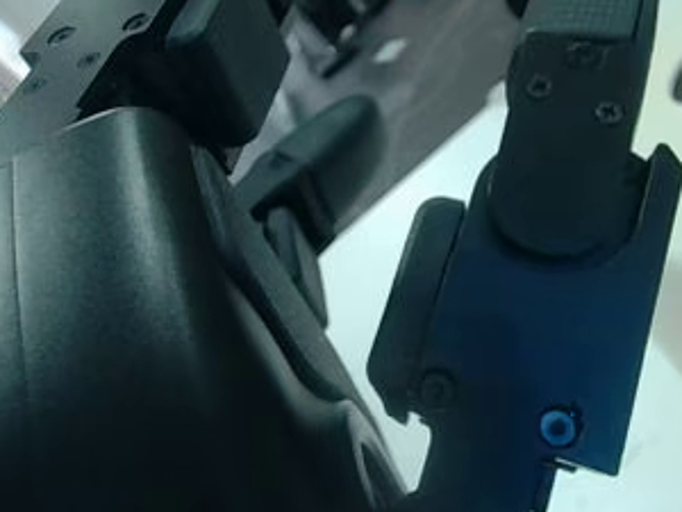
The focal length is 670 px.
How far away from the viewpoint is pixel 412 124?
2.399m

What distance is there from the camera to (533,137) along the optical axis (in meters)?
0.084

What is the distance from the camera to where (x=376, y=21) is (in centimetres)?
345.3

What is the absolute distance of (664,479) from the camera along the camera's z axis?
0.912ft

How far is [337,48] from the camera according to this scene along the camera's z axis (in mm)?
3398

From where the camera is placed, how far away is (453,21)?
2720 mm

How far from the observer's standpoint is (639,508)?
0.278 metres

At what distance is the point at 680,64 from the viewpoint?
0.197 meters
